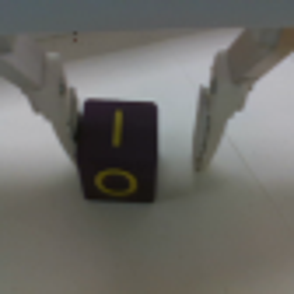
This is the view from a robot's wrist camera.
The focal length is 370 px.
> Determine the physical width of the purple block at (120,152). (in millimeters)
30
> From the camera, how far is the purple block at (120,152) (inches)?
5.6
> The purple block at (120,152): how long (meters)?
0.044
